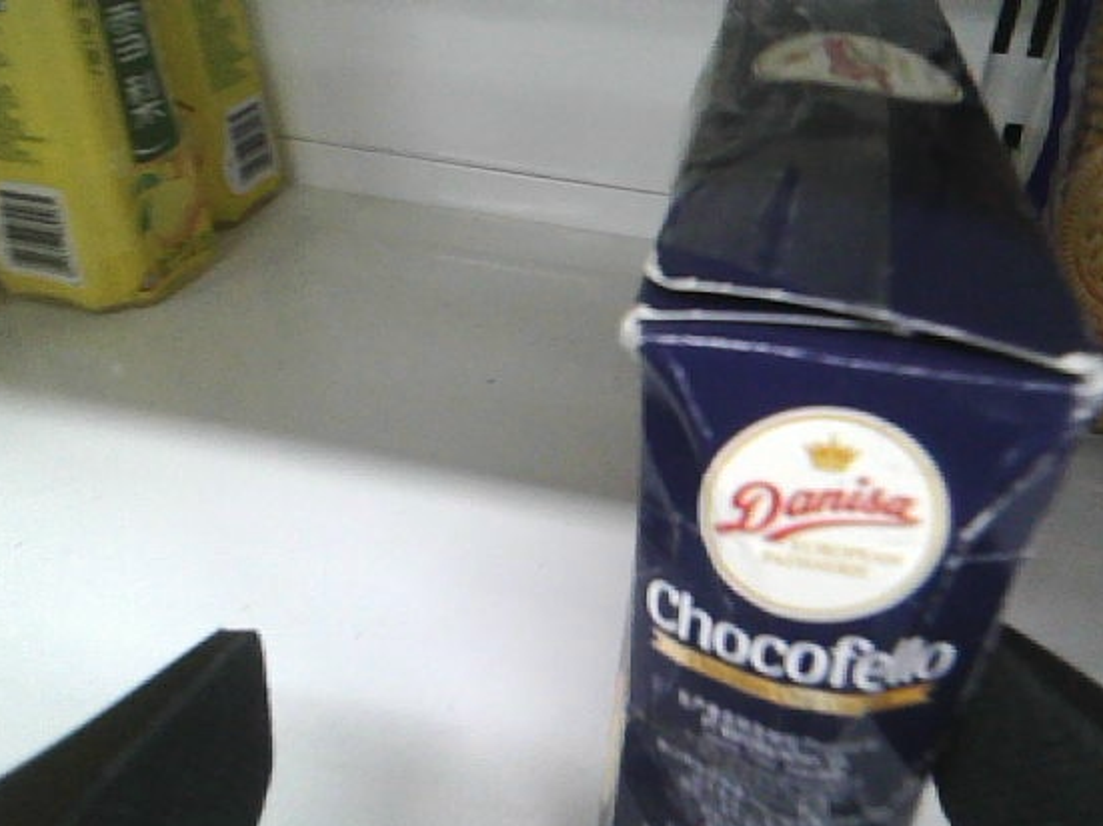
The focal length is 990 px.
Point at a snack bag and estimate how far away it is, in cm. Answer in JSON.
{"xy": [875, 379], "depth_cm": 8.9}
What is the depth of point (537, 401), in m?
0.302
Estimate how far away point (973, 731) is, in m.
0.104
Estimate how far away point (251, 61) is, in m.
0.377
